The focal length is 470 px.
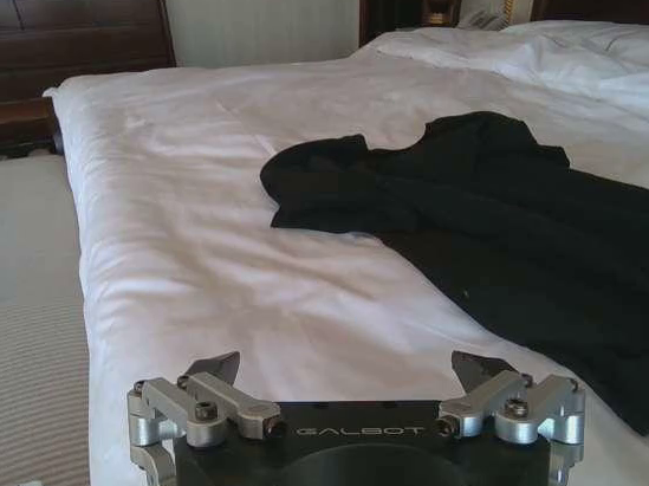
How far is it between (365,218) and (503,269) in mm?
168

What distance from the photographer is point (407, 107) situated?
1037 mm

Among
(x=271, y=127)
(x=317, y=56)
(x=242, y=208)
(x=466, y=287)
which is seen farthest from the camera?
(x=317, y=56)

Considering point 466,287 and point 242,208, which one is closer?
point 466,287

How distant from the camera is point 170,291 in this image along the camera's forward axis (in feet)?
1.523

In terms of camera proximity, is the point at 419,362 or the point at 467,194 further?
the point at 467,194

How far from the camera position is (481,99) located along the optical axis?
42.60 inches

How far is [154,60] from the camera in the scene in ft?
9.128

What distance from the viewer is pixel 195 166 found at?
0.781 meters

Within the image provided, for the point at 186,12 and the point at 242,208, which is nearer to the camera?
the point at 242,208

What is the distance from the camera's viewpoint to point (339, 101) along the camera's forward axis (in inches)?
43.28

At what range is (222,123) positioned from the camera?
942mm

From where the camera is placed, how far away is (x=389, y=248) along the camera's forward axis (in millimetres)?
513

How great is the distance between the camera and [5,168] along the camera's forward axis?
49.95 inches

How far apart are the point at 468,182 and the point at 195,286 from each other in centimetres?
39.1

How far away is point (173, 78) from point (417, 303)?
3.852 feet

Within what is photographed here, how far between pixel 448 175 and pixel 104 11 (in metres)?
2.647

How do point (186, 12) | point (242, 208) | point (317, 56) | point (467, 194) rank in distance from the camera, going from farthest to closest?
point (317, 56) → point (186, 12) → point (242, 208) → point (467, 194)

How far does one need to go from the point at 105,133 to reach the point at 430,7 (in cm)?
220.2

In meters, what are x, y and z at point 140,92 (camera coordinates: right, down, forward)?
(-0.485, -0.394, 1.224)

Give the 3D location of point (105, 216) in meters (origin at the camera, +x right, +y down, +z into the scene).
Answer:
(-0.300, -0.036, 0.634)

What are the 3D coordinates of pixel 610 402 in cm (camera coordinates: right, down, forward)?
(20.0, 11.2, 32.2)

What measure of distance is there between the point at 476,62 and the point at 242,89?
716 millimetres
